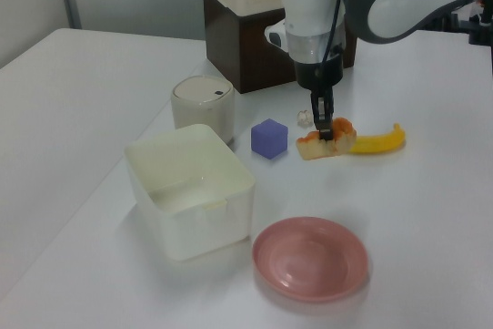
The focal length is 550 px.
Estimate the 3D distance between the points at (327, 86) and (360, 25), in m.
0.167
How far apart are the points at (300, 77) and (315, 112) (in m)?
0.079
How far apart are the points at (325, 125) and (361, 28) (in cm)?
22.2
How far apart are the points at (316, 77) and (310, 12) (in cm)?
11.6
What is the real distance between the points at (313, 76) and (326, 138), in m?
0.148
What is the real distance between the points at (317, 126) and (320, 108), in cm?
3.5
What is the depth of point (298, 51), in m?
0.837
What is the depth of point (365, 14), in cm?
69.9
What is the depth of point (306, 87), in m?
0.887
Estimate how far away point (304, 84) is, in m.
0.885
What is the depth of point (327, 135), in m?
0.967
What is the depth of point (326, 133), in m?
0.964
